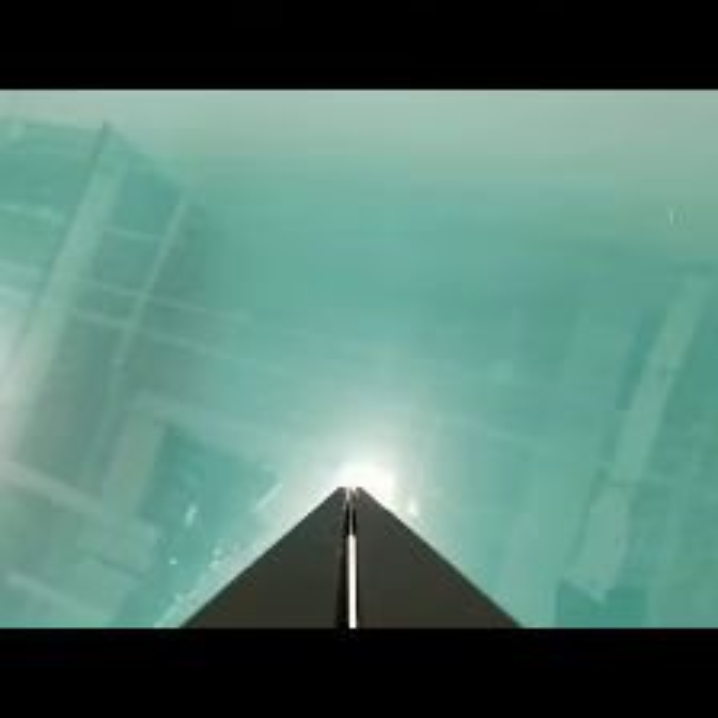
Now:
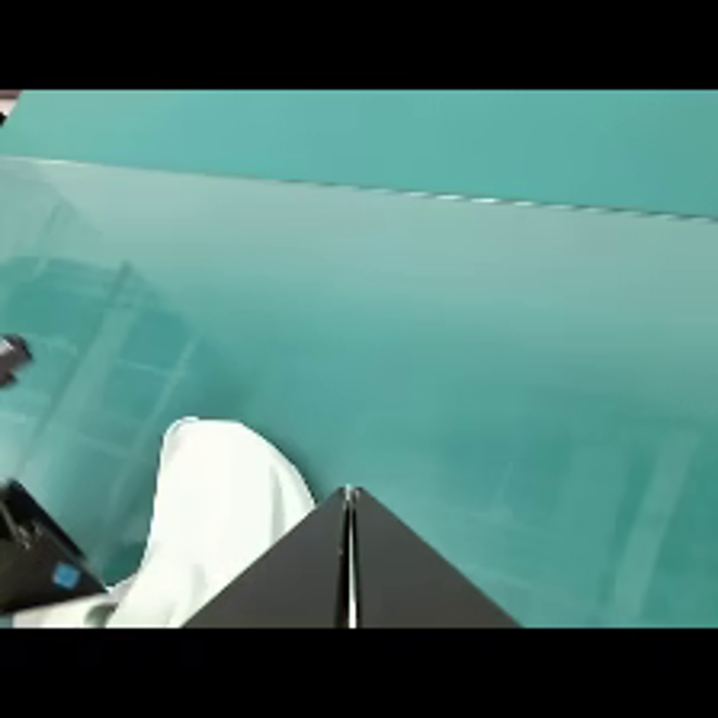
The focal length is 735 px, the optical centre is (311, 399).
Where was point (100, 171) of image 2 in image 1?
out of view
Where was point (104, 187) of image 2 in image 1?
out of view
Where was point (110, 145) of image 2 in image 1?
out of view
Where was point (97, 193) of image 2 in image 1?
out of view
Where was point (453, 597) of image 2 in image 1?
on the gripper
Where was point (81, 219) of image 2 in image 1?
out of view
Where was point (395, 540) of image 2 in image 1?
on the gripper
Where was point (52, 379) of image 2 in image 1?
out of view
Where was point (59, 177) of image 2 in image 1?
out of view
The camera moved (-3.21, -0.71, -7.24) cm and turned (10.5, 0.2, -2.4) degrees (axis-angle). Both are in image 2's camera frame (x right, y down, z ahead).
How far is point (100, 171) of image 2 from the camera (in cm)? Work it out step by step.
Match in image 1: out of view, so can't triangulate
Estimated depth ≈ 89.9 cm
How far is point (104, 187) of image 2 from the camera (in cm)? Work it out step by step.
Match in image 1: out of view, so can't triangulate
Estimated depth ≈ 88.2 cm
